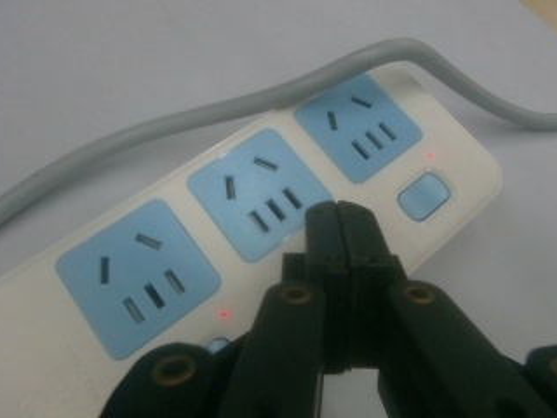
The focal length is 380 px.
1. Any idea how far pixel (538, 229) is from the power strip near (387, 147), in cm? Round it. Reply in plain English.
Around 8 centimetres.
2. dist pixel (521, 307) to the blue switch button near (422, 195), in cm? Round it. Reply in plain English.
Just about 7 centimetres.
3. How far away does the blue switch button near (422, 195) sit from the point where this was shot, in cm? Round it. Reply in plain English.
About 12 centimetres from the camera.
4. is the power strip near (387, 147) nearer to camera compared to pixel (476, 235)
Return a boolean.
True
